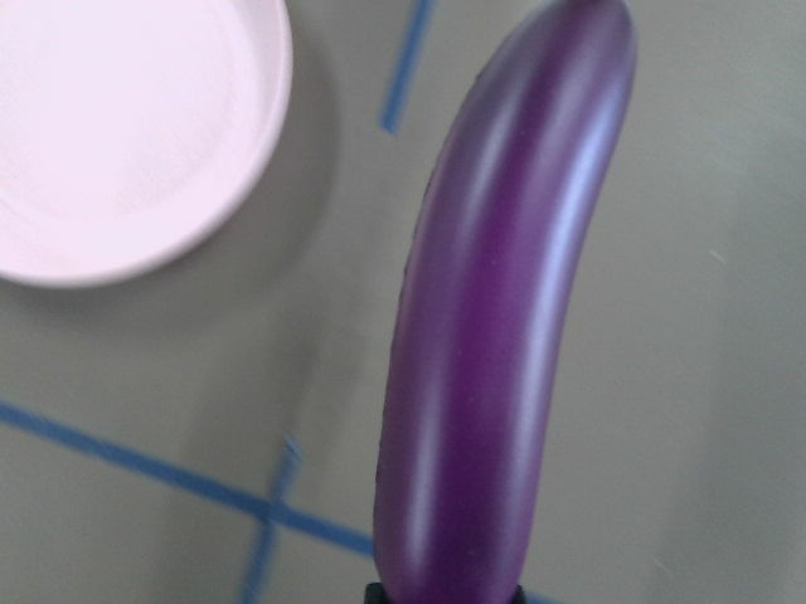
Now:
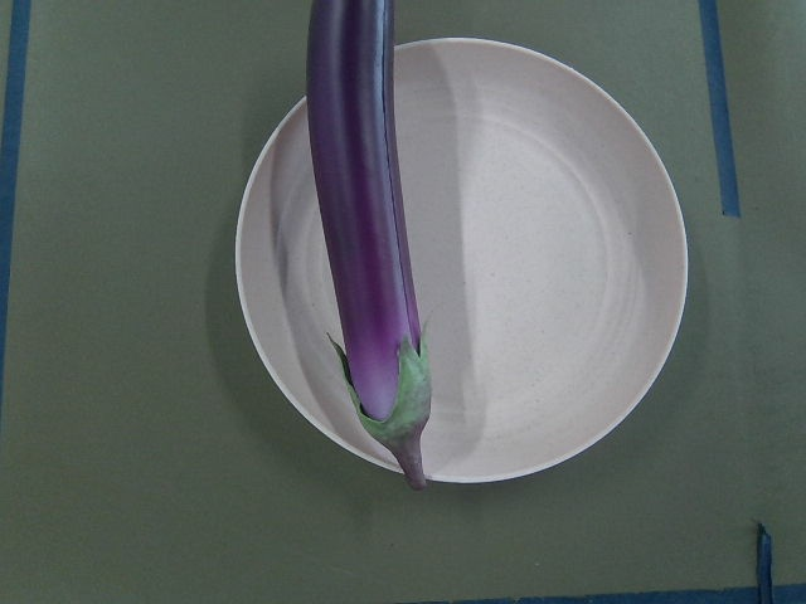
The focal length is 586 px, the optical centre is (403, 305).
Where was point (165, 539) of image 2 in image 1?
out of view
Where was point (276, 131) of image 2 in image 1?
out of view
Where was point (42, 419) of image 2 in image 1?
out of view
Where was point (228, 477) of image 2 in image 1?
out of view
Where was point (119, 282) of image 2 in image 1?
out of view
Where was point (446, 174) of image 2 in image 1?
out of view
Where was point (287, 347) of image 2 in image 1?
out of view
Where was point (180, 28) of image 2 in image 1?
out of view
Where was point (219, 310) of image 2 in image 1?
out of view
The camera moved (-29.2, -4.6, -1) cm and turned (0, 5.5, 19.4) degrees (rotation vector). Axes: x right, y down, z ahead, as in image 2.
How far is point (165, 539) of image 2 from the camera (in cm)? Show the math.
Match in image 1: out of view, so can't triangulate
Depth by eye ~ 29.8 cm
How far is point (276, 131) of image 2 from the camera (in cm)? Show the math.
Match in image 1: out of view, so can't triangulate
Depth by eye ~ 29.7 cm
